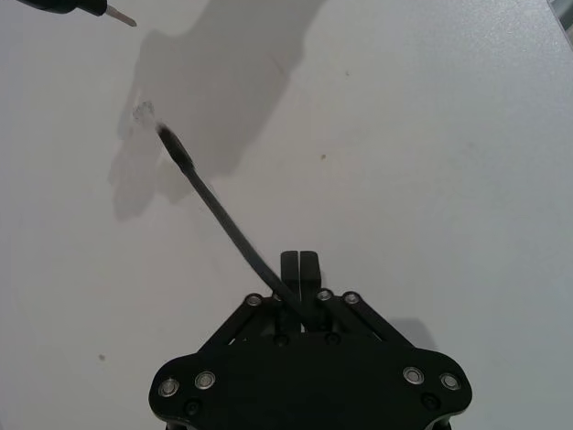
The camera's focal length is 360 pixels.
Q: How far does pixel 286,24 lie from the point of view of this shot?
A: 0.234 m from the camera.
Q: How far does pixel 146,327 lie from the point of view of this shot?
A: 0.275 m from the camera.
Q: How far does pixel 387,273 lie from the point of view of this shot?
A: 0.214 m from the camera.
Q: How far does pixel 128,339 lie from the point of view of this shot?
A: 0.281 m from the camera.
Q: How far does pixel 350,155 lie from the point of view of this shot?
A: 0.216 m from the camera.
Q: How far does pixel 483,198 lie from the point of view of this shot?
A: 0.196 m from the camera.
